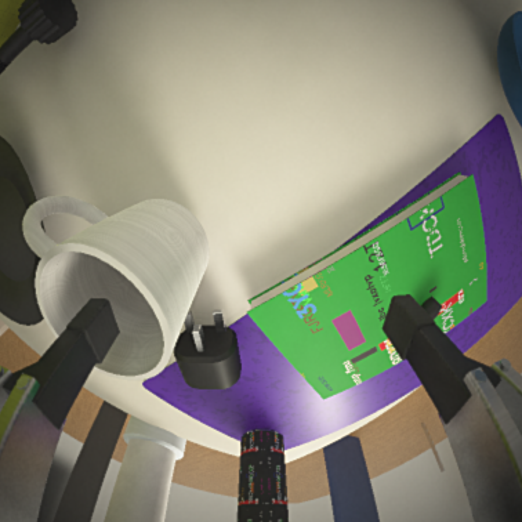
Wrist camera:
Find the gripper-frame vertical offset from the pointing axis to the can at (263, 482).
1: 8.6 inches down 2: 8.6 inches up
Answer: 1
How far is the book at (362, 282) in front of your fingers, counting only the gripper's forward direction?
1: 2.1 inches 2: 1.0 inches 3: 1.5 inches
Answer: 1
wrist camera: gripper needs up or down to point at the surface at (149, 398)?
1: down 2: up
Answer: 1
